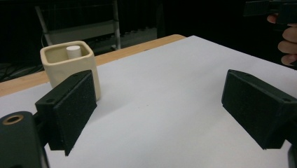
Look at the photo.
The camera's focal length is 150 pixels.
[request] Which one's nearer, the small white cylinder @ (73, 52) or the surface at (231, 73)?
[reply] the surface at (231, 73)
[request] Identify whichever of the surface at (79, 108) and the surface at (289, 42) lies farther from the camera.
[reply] the surface at (289, 42)
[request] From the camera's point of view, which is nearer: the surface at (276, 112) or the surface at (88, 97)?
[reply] the surface at (276, 112)
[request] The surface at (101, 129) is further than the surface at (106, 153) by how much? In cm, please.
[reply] about 3.7 centimetres
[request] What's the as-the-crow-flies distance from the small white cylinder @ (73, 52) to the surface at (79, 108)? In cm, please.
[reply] about 25.3 centimetres
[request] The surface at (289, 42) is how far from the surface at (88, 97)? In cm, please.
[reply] about 34.4 centimetres
